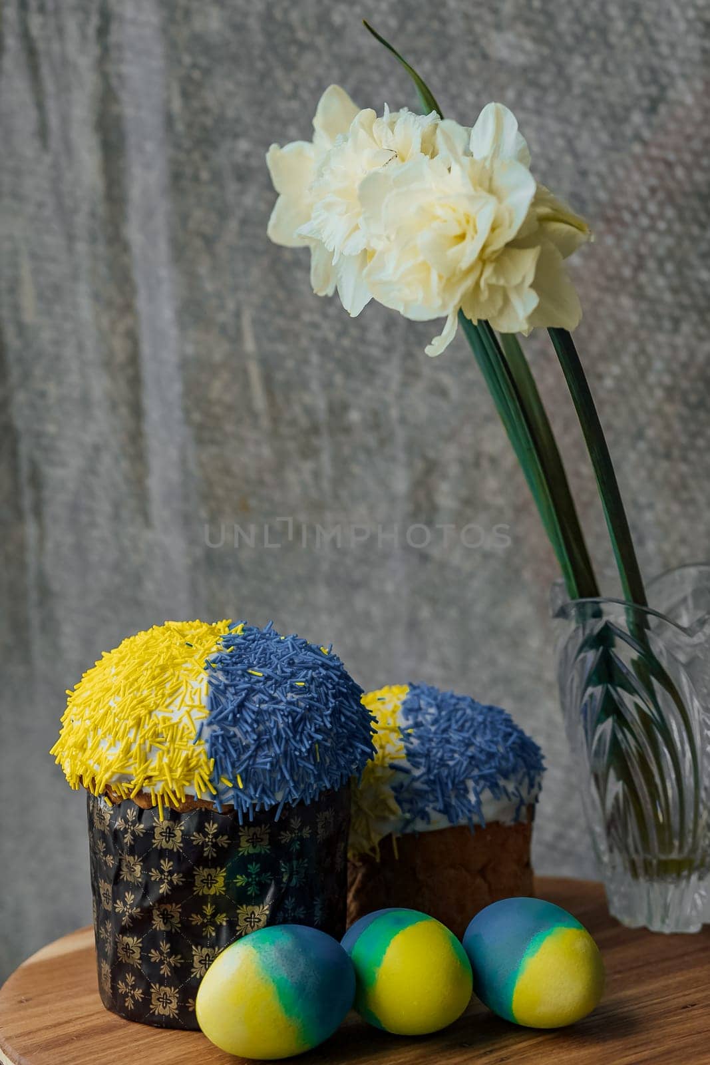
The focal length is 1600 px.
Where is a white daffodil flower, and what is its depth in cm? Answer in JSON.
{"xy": [300, 179], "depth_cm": 61.5}
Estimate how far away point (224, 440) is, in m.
0.825
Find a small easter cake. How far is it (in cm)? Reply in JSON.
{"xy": [211, 800], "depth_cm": 53.8}
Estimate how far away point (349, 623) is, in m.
0.823
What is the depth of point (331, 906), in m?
0.567
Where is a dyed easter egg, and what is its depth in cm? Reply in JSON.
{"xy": [276, 993], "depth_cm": 51.0}
